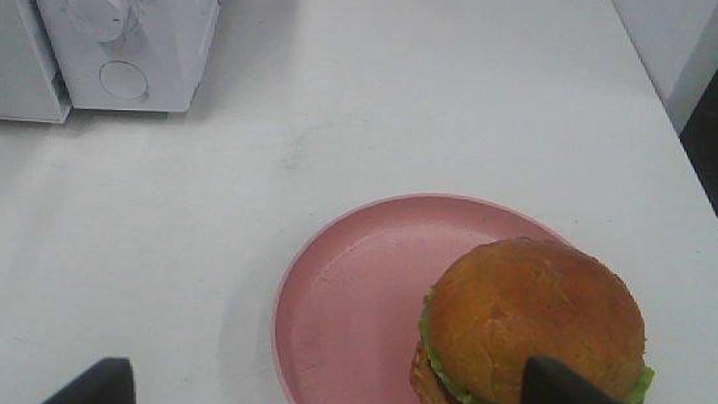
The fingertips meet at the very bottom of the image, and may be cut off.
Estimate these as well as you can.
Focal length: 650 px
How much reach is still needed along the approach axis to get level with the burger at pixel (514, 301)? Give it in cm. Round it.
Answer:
17
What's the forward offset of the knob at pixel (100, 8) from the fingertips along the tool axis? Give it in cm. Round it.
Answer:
36
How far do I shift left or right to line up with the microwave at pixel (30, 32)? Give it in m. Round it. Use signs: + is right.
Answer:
-0.20
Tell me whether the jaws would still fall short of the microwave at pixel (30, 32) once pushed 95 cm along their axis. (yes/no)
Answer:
No.
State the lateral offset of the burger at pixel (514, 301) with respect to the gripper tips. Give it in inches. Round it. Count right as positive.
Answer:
+4
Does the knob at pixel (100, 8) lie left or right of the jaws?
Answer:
left
